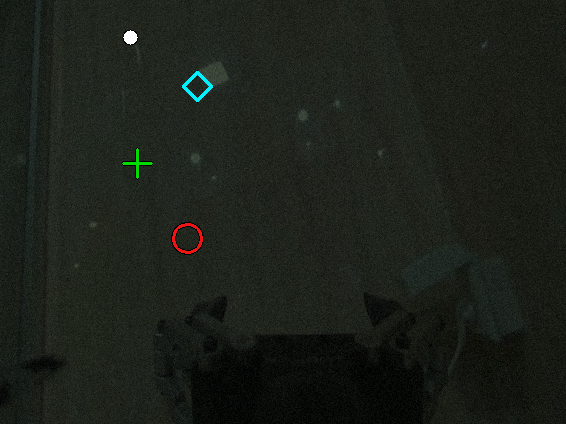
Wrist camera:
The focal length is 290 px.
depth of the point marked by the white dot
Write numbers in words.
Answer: Ninety-three centimetres
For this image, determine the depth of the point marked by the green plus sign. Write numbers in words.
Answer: Eighty-three centimetres
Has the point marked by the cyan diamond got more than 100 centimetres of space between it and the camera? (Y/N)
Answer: N
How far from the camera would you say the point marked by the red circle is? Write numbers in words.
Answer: Seventy-five centimetres
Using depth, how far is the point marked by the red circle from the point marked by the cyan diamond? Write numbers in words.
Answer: Thirty-four centimetres
